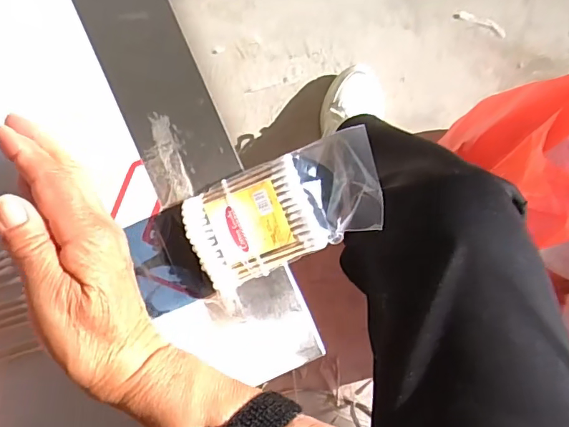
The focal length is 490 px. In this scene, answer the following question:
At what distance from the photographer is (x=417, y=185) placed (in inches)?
13.14

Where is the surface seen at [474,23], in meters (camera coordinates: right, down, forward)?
(0.317, -0.317, 0.818)

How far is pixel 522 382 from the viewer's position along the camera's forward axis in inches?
10.83

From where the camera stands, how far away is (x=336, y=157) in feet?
0.993

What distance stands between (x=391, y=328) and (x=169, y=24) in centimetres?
24.3

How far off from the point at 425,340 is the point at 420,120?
56.9cm

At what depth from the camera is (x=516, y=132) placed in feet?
1.826

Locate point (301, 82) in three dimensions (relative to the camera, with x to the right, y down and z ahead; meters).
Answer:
(0.028, -0.210, 0.784)

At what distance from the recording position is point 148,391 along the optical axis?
241mm

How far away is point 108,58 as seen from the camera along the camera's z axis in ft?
1.021

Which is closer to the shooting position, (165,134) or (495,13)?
(165,134)

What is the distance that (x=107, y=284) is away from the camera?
237 millimetres

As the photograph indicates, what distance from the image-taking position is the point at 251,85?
0.775 m

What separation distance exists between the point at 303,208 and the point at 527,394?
0.163 m

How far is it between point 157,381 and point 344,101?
1.848 ft

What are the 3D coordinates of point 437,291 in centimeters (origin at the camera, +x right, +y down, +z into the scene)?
(9.1, 4.7, 29.1)

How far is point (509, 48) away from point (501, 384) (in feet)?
2.312

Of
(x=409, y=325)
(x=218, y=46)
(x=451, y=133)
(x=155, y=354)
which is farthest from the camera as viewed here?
(x=218, y=46)

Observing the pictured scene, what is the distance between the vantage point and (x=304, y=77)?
78.6 centimetres

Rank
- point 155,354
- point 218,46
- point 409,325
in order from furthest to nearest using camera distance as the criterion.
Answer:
point 218,46, point 409,325, point 155,354

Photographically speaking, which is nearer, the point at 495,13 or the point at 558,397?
the point at 558,397

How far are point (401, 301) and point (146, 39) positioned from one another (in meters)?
0.234

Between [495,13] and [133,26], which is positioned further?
[495,13]
